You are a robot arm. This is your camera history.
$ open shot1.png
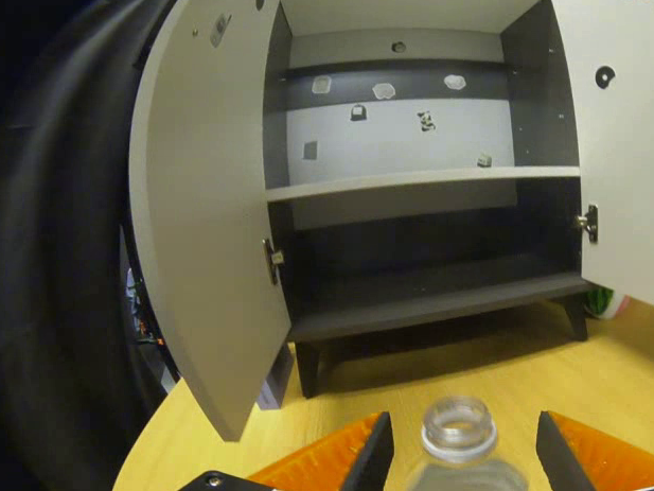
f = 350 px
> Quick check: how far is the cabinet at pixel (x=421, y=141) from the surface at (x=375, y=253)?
about 10.9 inches
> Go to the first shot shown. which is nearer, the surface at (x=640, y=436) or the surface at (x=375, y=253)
the surface at (x=640, y=436)
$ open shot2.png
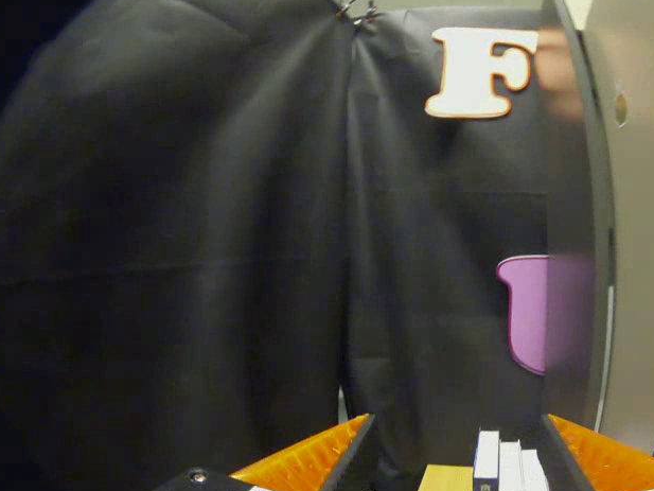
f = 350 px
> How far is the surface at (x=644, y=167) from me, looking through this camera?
about 6.6 inches
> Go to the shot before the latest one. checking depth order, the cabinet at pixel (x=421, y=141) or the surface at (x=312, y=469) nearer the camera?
the surface at (x=312, y=469)
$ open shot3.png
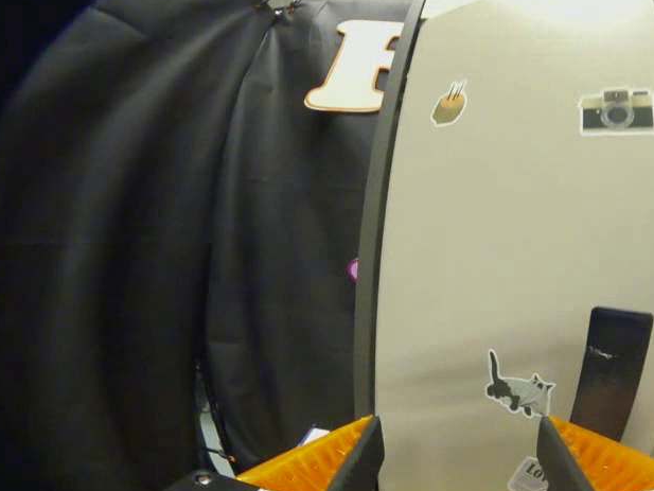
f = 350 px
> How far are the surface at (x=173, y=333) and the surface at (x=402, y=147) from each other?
about 21.6 inches
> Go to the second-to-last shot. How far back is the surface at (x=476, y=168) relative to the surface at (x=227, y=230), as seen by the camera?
about 7.4 inches
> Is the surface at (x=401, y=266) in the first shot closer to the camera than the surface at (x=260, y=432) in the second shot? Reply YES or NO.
NO
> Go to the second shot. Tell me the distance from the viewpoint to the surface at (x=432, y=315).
about 26.0 inches
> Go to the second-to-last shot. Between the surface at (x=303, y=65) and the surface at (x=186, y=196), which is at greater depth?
the surface at (x=303, y=65)
